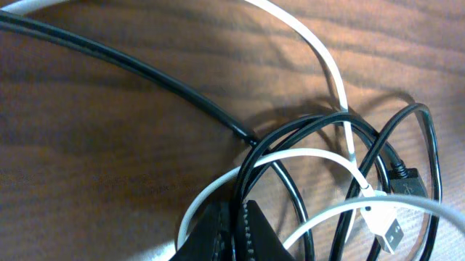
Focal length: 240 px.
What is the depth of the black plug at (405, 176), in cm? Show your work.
True span: about 1.9 cm
Opposite edges: (402, 161), (410, 195)
Span in pixels = sqrt((410 - 402)^2 + (195 - 161)^2) = 35 px
Depth = focal length * true span / span in pixels = 240 * 1.9 / 35 = 13.0 cm
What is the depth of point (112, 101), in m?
0.08
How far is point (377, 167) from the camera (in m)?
0.13
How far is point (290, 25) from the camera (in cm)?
10.2
